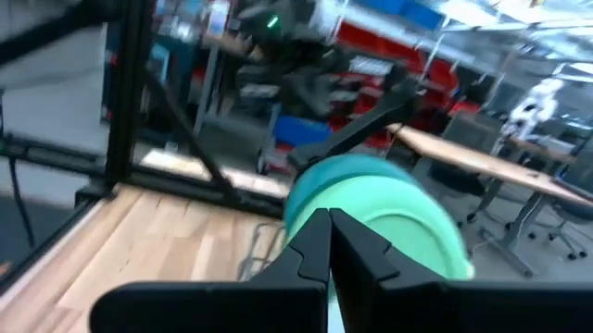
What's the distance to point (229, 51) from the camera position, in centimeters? 220 cm
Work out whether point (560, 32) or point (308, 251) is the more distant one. point (560, 32)
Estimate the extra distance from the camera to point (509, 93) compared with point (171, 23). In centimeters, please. 222 cm
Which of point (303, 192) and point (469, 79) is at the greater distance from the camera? point (469, 79)
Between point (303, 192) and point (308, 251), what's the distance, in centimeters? 32 cm
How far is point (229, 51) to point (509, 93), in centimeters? 425 cm
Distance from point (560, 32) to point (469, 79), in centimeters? 140 cm
